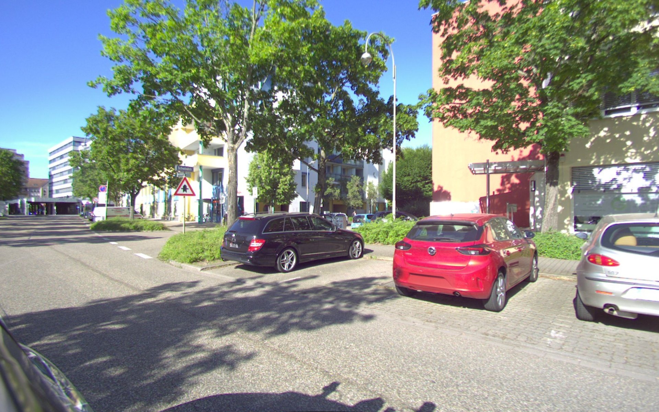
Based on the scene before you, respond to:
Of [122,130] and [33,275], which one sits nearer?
[33,275]

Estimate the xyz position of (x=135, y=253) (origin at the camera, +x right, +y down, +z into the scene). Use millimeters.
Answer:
(-6638, 1657, 12055)

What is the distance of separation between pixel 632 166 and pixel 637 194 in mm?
1020

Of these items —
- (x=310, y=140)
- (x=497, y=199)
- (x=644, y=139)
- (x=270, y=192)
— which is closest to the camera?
(x=644, y=139)

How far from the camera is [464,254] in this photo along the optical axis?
5.01 meters

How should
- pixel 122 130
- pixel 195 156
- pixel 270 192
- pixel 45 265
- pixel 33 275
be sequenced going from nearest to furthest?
pixel 33 275, pixel 45 265, pixel 122 130, pixel 270 192, pixel 195 156

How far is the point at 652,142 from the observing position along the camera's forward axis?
12.2m

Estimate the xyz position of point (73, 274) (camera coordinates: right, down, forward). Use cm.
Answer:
(-568, 154, 777)

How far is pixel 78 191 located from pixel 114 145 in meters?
65.9

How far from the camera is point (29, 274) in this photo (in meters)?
7.68

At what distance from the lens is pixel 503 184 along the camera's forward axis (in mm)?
20902

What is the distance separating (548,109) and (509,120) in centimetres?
220

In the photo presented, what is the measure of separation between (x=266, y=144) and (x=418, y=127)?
8.57m

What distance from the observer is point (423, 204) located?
89.2ft

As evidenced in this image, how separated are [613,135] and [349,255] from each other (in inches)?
444

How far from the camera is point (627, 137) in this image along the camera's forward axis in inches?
498

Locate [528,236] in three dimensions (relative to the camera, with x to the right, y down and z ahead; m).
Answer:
(3.99, 0.60, 6.70)

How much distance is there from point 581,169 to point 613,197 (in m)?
1.48

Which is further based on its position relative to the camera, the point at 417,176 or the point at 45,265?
the point at 417,176

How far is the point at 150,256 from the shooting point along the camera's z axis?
448 inches

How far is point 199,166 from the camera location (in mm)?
38249

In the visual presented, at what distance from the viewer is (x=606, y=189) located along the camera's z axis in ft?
43.1

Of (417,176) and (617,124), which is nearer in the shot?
(617,124)
